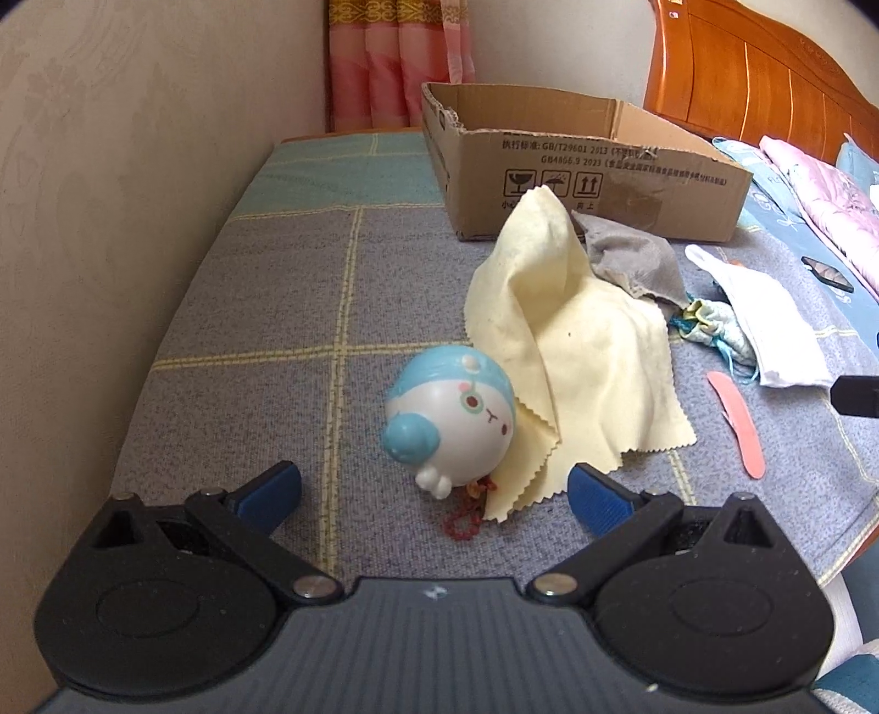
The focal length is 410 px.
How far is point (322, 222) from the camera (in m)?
0.28
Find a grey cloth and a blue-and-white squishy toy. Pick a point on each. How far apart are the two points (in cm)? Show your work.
Grey cloth: pixel (632, 258), depth ≈ 20.4 cm
Blue-and-white squishy toy: pixel (453, 420), depth ≈ 12.2 cm
Difference in the image plane ≈ 13.0 cm
Depth difference = 20.4 - 12.2 = 8.2 cm
Distance = √(difference in the image plane² + depth difference²) = √(13.0² + 8.2²) = 15.4 cm
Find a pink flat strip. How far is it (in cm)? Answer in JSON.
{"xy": [736, 423], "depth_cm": 16.3}
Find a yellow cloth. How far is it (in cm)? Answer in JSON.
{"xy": [571, 362], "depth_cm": 17.8}
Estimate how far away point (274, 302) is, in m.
0.22
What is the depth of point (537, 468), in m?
0.15
